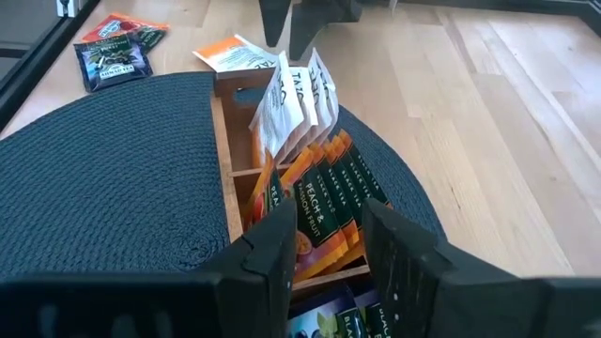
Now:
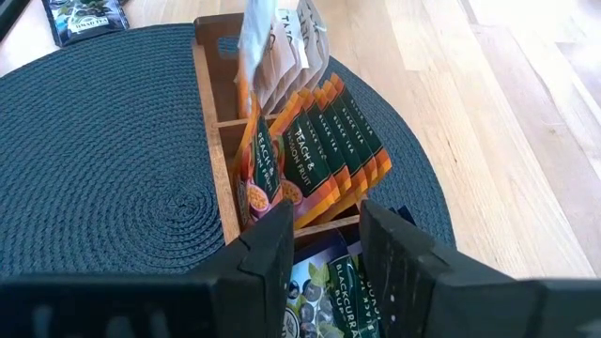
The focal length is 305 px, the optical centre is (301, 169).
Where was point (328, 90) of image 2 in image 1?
[336, 145]
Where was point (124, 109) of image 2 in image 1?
[143, 152]
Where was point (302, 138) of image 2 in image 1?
[313, 191]
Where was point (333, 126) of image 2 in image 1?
[342, 180]
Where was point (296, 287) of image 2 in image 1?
[305, 336]
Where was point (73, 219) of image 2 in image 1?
[90, 260]
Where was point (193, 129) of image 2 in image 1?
[207, 173]
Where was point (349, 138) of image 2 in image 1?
[357, 192]
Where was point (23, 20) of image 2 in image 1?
[56, 67]
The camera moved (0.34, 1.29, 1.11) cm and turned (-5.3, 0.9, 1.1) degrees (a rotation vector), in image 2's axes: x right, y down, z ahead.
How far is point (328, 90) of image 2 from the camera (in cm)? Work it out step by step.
In image 1: (336, 145)
Lens distortion: small
With the camera's turn undone = (336, 145) rotated by (5.3, -0.9, -1.1) degrees = (331, 116)
Parallax in y = 116 - 90 = 26 px
Pixels from centre = 116 - 169 = -53 px
Depth = (focal length * move down - pixels from centre * move ahead) / parallax = (305 * 1.29 - (-53) * 1.11) / 26 = (393.45 - (-58.83)) / 26 = 452.28 / 26 = 17.4 cm
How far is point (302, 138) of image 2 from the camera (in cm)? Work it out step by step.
In image 1: (313, 191)
Lens distortion: small
With the camera's turn undone = (313, 191) rotated by (5.3, -0.9, -1.1) degrees = (308, 163)
Parallax in y = 163 - 138 = 25 px
Pixels from centre = 163 - 169 = -6 px
Depth = (focal length * move down - pixels from centre * move ahead) / parallax = (305 * 1.29 - (-6) * 1.11) / 25 = (393.45 - (-6.66)) / 25 = 400.11 / 25 = 16.0 cm
